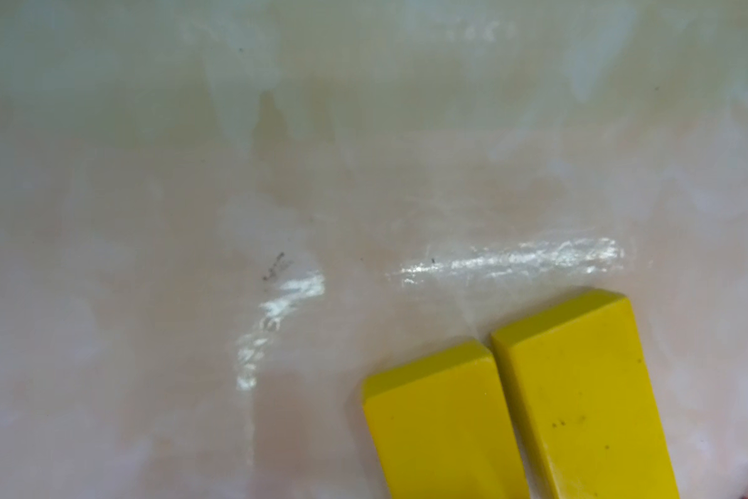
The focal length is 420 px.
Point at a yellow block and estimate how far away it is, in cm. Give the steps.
Pixel: (576, 378)
Edges: (529, 452), (658, 415)
Size in the image = √((658 − 529)² + (452 − 415)²) = 134 px
Real size ≈ 3.1 cm
Depth = focal length × real size / size in the image = 420 × 3.1 / 134 = 9.7 cm
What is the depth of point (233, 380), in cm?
9.9
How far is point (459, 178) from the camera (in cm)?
10.0
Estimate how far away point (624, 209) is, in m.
0.106
